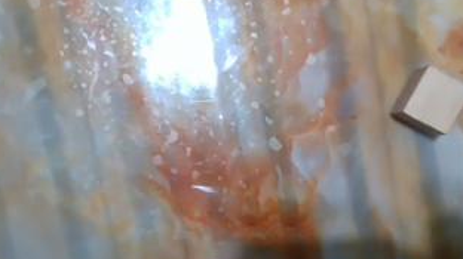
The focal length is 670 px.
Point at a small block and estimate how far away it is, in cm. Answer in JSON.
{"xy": [435, 93], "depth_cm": 38.9}
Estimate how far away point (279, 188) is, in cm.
42.4
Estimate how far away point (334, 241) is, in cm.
42.8
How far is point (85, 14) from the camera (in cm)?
40.9
